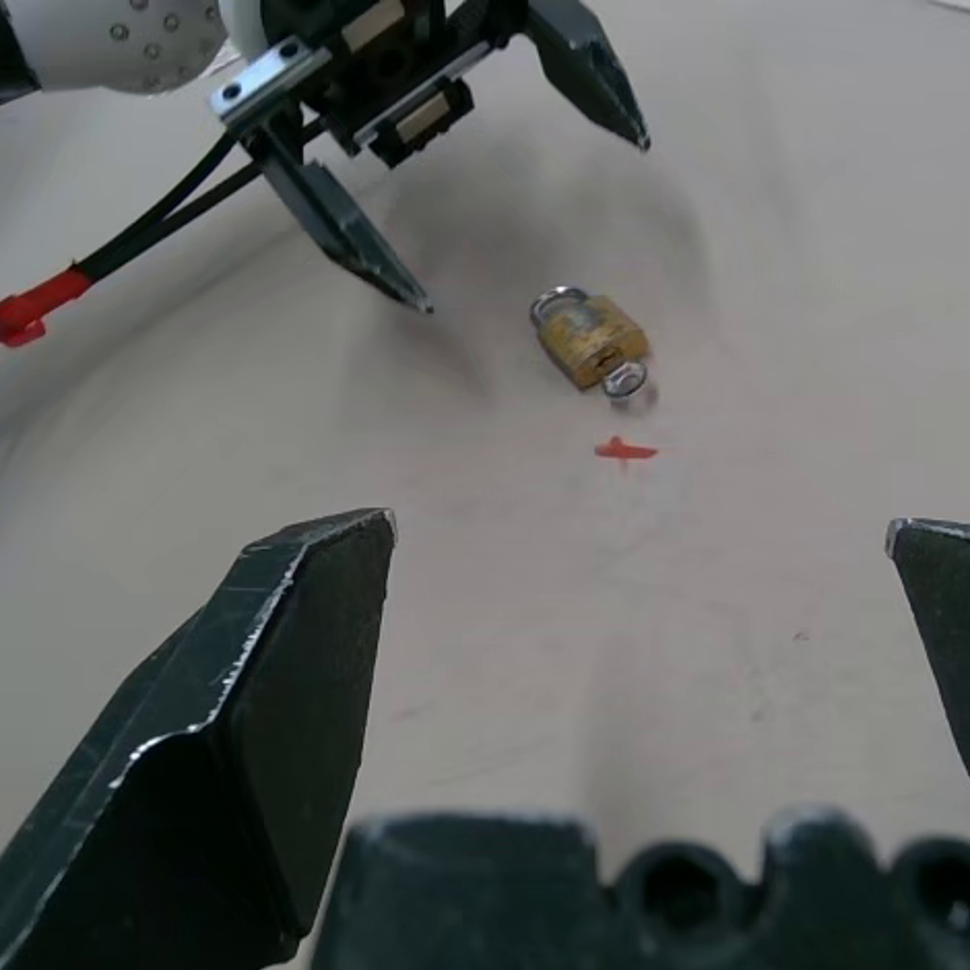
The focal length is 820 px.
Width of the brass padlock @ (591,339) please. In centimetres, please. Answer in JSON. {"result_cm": 2}
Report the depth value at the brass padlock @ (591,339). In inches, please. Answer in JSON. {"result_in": 9}
